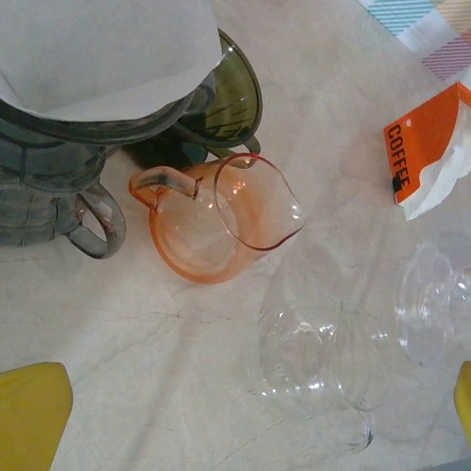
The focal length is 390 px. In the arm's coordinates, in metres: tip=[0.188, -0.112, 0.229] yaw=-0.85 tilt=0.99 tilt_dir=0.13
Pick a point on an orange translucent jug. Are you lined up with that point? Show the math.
Orange translucent jug: pixel (241, 193)
Spot straight below the gripper: (48, 371)
Error right in the picture: about 0.131 m
Error up in the picture: about 0.150 m
Picture right, in the arm's axes = (cos(yaw), sin(yaw)) = (cos(-0.85), sin(-0.85)) = (0.660, -0.751)
Picture up, in the arm's axes = (-sin(yaw), cos(yaw)) = (0.751, 0.660)
Move = error right * picture right + error up * picture up = 0.131 * (0.660, -0.751) + 0.150 * (0.751, 0.660) = (0.199, 0.001) m
New position = tip + move = (0.188, -0.112) + (0.199, 0.001) = (0.387, -0.111) m
Length of the move = sqrt(0.199^2 + 0.001^2) = 0.199 m
Lined up (within 0.02 m)? 0.199 >= 0.02, so no
